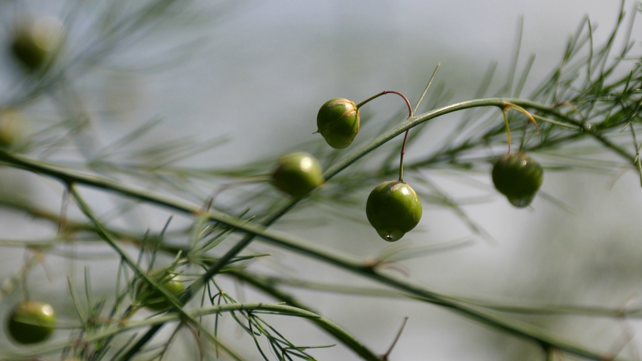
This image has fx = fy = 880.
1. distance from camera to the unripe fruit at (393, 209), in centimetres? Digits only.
11.5
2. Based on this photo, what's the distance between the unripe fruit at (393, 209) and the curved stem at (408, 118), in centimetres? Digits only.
1.4
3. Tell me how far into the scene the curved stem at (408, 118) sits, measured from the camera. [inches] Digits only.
4.3
